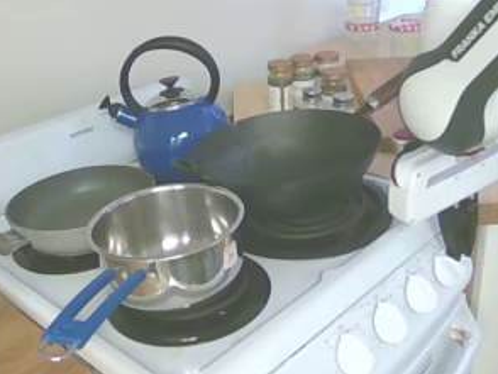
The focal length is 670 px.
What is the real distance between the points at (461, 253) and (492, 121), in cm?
29.0
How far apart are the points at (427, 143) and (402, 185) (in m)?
0.13
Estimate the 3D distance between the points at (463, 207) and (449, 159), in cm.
8.6
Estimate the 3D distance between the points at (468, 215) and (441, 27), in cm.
25.5
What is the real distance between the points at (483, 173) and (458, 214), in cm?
5.7
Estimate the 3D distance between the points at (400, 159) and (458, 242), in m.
0.17
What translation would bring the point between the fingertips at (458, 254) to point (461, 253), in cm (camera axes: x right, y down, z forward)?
-0.1, -0.5, -1.6
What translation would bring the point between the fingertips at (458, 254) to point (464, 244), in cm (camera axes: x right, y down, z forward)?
0.3, -1.6, -1.6
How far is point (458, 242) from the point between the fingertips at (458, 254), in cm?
3.4
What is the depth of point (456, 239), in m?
0.82
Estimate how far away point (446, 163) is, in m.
0.75
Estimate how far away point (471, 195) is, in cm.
80.4
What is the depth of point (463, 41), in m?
0.56
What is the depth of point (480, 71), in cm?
55.2
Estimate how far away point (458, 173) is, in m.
0.77
